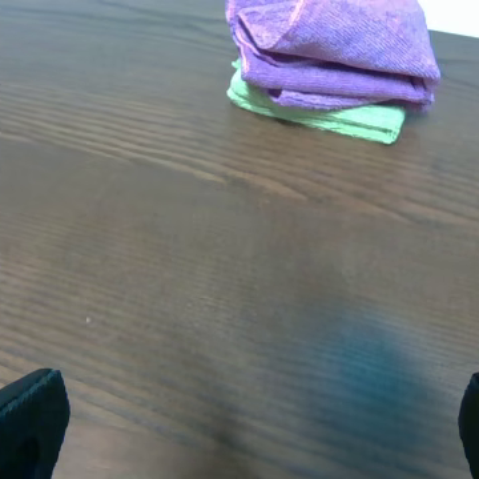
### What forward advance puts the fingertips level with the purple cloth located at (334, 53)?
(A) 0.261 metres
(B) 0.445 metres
A

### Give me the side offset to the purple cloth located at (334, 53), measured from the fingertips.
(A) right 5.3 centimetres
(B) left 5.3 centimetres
A

